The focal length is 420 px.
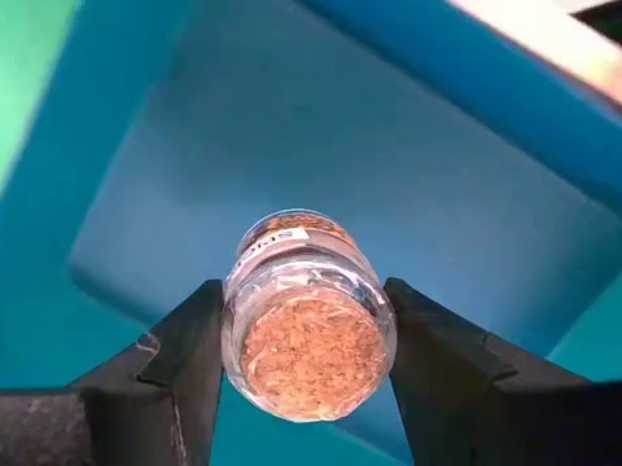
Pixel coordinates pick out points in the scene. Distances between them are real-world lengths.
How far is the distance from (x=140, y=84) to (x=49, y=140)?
5.1 cm

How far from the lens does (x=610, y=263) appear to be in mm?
219

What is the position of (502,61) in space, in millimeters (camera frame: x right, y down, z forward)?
(60, -54, 138)

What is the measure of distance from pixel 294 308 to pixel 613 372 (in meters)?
0.193

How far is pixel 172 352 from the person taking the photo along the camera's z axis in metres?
0.066

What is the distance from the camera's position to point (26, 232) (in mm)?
196

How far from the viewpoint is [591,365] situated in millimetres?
216

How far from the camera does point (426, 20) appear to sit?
13.6 cm

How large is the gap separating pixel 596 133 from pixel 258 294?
12.9 cm

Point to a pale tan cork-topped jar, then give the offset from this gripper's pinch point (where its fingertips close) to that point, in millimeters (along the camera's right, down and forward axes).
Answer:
[303, 317], offset (-1, 0, -22)

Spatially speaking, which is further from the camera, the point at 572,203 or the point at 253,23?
the point at 572,203

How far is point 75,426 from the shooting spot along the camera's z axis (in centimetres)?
3.4

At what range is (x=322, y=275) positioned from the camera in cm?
9.2

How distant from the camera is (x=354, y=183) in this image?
7.90 inches

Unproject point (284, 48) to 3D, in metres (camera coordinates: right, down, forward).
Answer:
(-0.012, -0.080, 0.181)

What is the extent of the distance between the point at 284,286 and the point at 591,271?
193 millimetres

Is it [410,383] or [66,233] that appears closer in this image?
[410,383]

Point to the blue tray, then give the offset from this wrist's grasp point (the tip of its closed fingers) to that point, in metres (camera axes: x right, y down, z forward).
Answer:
(182,168), offset (-0.060, -0.048, 0.083)

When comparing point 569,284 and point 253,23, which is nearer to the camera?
point 253,23
